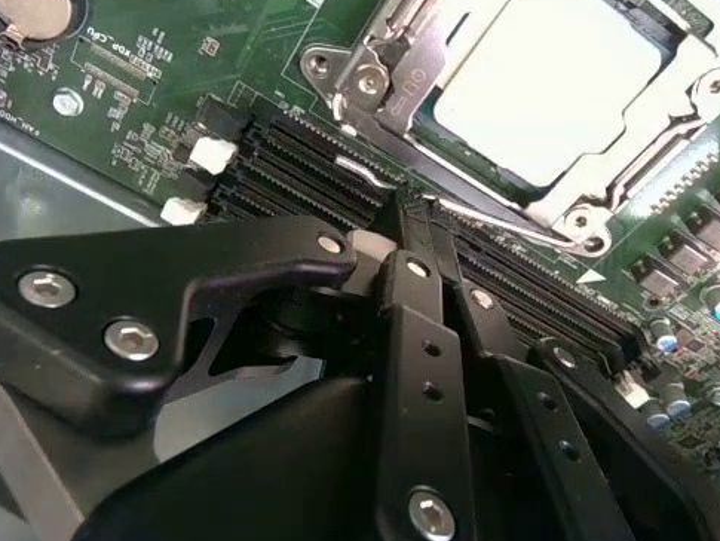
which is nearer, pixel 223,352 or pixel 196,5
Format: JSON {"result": "pixel 223,352"}
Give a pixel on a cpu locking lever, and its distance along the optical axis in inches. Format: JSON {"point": [486, 214], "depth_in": 6.6}
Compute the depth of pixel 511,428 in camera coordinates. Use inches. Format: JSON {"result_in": 3.5}
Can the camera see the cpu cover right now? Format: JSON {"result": true}
